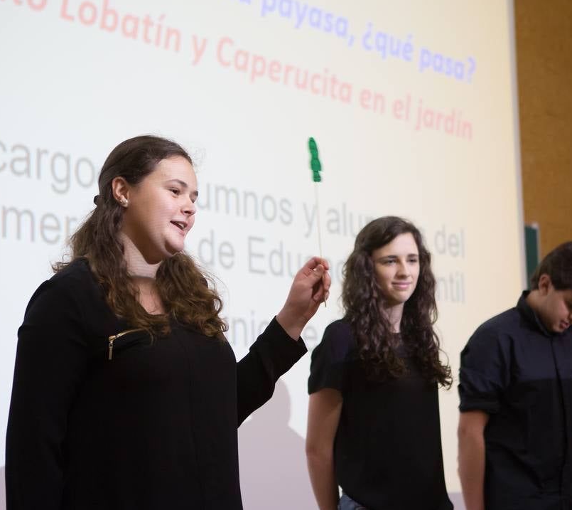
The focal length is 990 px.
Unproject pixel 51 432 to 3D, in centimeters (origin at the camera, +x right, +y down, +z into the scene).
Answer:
(-36, 27, 151)

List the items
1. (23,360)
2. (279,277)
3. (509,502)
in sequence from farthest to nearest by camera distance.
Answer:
(279,277) → (509,502) → (23,360)

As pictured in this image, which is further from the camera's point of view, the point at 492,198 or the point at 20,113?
the point at 492,198

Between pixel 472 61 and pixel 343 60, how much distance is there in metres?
0.93

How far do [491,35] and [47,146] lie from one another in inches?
104

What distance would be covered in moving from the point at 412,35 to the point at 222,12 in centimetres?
115

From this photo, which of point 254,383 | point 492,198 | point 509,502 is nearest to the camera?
point 254,383

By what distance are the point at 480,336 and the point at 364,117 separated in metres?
1.44

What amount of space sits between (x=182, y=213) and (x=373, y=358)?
90cm

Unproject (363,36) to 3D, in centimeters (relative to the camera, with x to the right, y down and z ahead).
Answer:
(32, -89, 403)

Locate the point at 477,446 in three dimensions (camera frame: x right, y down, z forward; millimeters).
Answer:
(511, 509, 2649)

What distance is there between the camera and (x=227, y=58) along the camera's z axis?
136 inches

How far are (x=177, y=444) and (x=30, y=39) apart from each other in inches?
66.0

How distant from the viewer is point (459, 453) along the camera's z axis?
8.80 ft

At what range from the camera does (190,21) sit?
333 cm

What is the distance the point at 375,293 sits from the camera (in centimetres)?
259

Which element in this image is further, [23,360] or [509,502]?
[509,502]

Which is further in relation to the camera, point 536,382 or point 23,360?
point 536,382

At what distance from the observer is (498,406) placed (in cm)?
268

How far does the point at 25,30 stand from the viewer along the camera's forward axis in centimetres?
283

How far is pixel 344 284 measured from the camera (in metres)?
2.68

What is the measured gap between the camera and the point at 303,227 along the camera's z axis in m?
3.58

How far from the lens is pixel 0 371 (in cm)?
260
